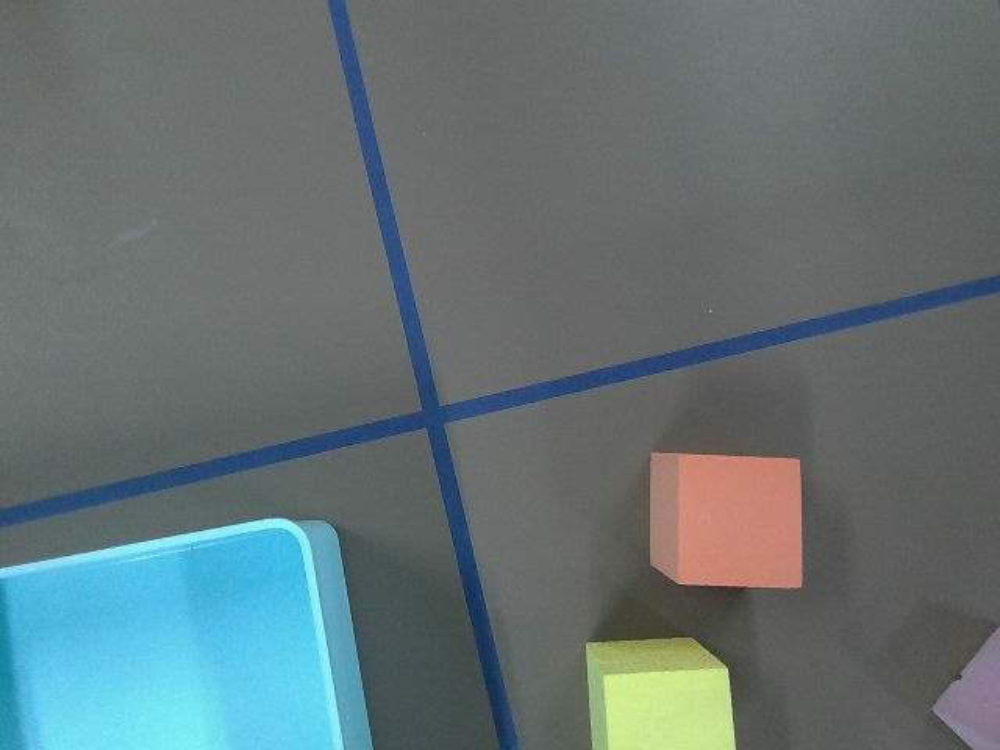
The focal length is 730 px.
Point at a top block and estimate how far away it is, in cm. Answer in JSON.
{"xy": [724, 511], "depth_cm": 34.3}
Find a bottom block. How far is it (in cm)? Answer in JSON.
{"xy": [658, 691], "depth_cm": 33.7}
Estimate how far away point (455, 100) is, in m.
0.42
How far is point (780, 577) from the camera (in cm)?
34.0
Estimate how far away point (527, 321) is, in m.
0.41
